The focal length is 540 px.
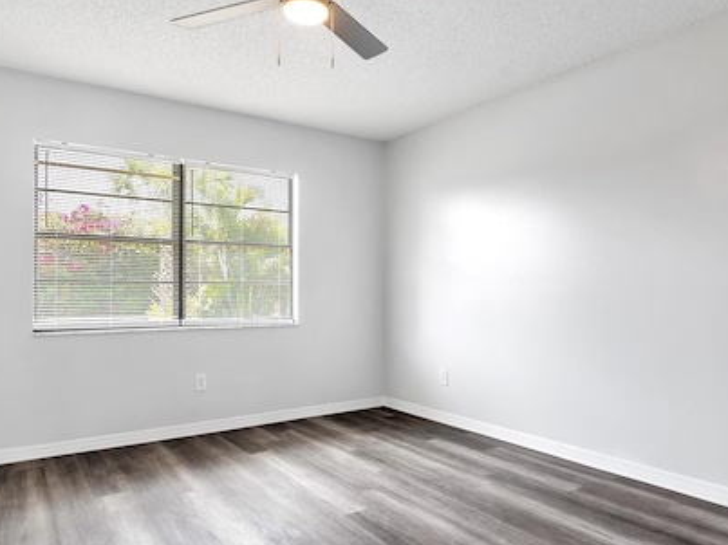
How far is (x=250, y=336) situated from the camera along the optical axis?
15.0 ft

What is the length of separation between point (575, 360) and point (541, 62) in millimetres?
1929

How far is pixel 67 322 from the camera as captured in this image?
393 cm

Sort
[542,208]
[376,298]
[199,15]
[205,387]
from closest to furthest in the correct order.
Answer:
[199,15]
[542,208]
[205,387]
[376,298]

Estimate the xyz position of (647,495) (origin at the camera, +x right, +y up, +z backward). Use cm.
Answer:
(155, -121, -281)

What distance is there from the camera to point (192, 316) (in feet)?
14.4

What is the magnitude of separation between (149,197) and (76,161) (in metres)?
0.51

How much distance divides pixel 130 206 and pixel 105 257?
41cm

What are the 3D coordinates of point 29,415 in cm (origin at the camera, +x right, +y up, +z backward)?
(-217, -94, -373)

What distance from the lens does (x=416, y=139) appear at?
4.93 metres

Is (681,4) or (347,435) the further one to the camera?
(347,435)

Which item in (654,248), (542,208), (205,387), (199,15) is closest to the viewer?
(199,15)

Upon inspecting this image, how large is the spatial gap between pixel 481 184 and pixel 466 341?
4.12 ft

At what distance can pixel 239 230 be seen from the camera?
466 centimetres

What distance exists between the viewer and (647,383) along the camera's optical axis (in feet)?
9.90

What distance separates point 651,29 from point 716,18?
0.31 m

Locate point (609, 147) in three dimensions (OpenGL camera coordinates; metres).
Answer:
(1.53, 0.78, -3.27)

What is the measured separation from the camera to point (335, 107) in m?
4.34

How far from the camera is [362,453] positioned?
369 centimetres

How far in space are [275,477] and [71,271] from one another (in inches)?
80.9

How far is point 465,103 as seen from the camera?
421cm

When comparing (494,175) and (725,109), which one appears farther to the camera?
(494,175)
